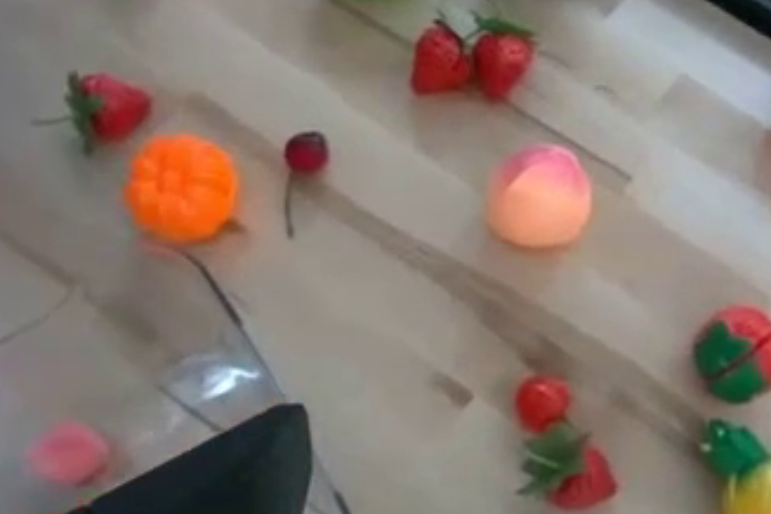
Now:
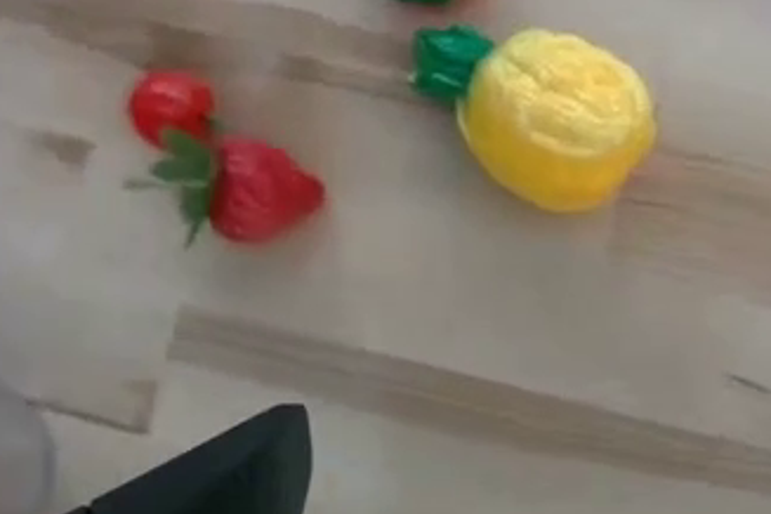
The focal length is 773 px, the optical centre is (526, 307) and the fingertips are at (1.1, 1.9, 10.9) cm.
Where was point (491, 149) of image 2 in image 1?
out of view
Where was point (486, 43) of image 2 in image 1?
[763, 449]
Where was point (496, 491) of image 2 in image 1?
out of view
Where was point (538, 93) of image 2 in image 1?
out of view
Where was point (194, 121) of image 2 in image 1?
[558, 418]
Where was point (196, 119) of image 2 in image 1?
[559, 417]
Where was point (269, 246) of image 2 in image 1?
[569, 512]
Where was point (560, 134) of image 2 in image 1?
out of view
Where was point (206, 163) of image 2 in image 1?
[567, 456]
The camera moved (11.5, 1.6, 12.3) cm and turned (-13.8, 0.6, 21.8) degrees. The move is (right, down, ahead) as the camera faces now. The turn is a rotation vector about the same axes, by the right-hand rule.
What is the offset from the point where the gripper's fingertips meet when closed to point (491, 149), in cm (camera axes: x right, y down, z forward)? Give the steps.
In image 1: out of view, so can't triangulate
Estimated depth ≈ 21.9 cm
Right of the camera = (x - centre x) * depth / focal length = (491 - 526) * 21.9 / 773 = -1.0 cm
Down from the camera = (y - centre y) * depth / focal length = (149 - 307) * 21.9 / 773 = -4.5 cm
Offset = (right, down, depth) - fingertips = (-1.0, -4.5, 21.9) - (1.1, 1.9, 10.9) = (-2.1, -6.4, 11.0) cm
Is that point where the fingertips would close? no
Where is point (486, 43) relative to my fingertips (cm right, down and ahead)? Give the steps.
In image 1: (763, 449)
Lens distortion: small
Corrected for the turn = (763, 449) rotated by (13.8, -0.6, -21.8) degrees = (755, 169)
Shift in x = 755 - 486 = 269 px
Pixels from centre = 755 - 526 = 229 px
Depth = (focal length * move right - pixels from centre * move ahead) / shift = (773 * 11.5 - 229 * 12.3) / 269 = (8889.5 - 2816.7) / 269 = 6072.8 / 269 = 22.6 cm
Right of the camera = (x - centre x) * depth / focal length = (486 - 526) * 22.6 / 773 = -1.2 cm
Down from the camera = (y - centre y) * depth / focal length = (43 - 307) * 22.6 / 773 = -7.7 cm
Offset = (right, down, depth) - fingertips = (-1.2, -7.7, 22.6) - (1.1, 1.9, 10.9) = (-2.3, -9.6, 11.7) cm
Is that point where the fingertips would close? no
